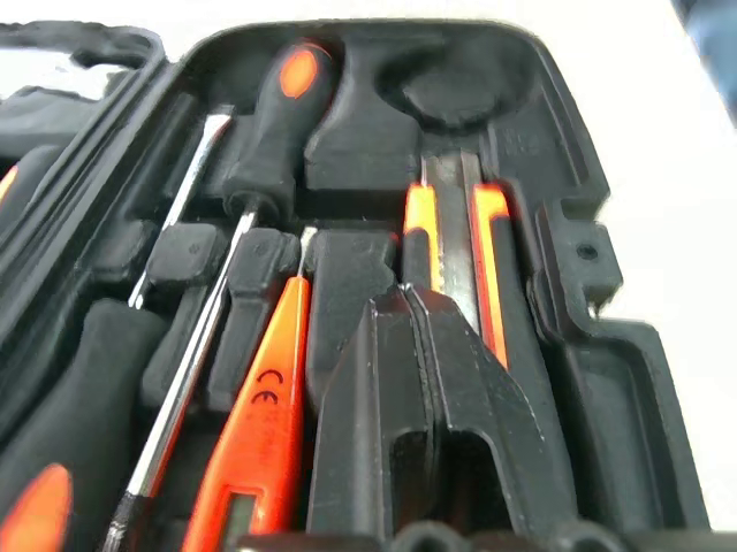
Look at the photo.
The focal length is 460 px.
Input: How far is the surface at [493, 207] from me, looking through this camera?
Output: about 12.8 centimetres
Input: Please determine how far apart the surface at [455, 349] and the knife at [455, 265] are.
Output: about 4.9 centimetres
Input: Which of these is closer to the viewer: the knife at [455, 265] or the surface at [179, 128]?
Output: the knife at [455, 265]
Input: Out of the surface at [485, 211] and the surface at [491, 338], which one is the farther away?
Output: the surface at [485, 211]
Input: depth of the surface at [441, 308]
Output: about 8.8 centimetres
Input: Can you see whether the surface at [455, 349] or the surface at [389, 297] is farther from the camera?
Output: the surface at [389, 297]
